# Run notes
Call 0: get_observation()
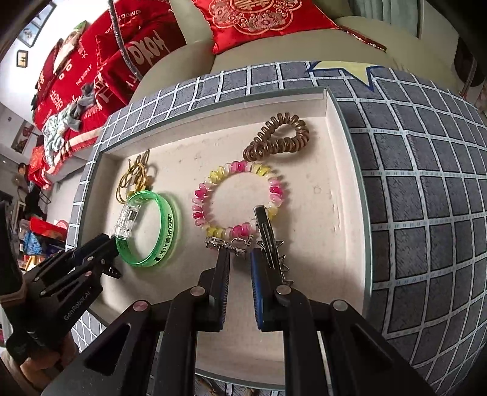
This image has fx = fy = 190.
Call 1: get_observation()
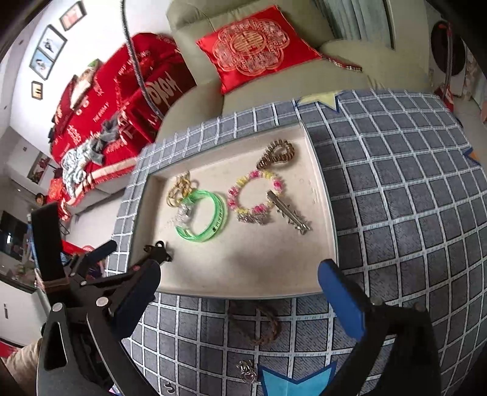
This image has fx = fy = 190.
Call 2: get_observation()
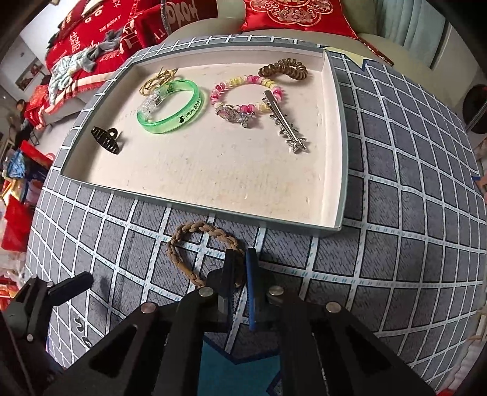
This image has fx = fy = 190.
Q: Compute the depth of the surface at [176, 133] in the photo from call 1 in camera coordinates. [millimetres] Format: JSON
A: {"answer_mm": 418}
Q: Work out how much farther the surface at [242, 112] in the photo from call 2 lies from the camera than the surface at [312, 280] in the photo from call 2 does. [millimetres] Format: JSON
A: {"answer_mm": 36}
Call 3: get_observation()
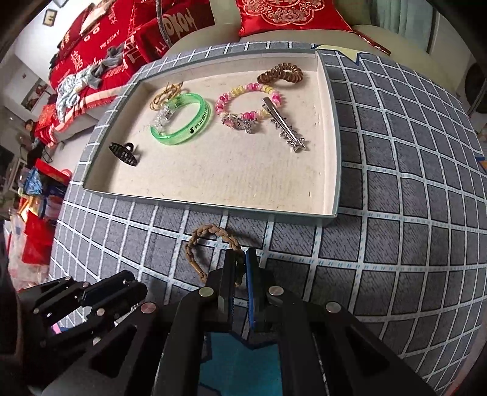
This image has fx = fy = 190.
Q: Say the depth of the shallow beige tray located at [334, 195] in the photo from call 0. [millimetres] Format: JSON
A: {"answer_mm": 125}
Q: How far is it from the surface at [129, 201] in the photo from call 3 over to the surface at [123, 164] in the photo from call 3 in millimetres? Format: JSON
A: {"answer_mm": 62}
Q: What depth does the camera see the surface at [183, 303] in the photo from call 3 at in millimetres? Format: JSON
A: {"answer_mm": 72}
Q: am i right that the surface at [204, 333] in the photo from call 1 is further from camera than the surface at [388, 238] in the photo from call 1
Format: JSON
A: {"answer": true}
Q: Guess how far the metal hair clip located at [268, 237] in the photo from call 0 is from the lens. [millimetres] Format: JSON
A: {"answer_mm": 121}
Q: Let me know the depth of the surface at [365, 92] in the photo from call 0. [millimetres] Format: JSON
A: {"answer_mm": 139}
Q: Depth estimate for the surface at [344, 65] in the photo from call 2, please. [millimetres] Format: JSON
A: {"answer_mm": 178}
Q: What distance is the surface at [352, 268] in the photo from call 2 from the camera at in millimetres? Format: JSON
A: {"answer_mm": 115}
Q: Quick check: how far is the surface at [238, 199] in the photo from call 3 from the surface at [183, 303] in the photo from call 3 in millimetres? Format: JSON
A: {"answer_mm": 104}
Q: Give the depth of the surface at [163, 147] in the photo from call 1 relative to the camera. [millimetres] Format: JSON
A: {"answer_mm": 422}
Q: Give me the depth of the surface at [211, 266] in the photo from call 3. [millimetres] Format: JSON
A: {"answer_mm": 151}
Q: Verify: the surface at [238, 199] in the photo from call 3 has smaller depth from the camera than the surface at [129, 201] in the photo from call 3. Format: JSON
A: {"answer": true}
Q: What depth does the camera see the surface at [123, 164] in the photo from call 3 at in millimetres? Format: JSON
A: {"answer_mm": 218}
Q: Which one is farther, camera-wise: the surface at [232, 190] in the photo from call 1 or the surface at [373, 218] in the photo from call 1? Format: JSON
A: {"answer": "surface at [232, 190] in the photo from call 1"}
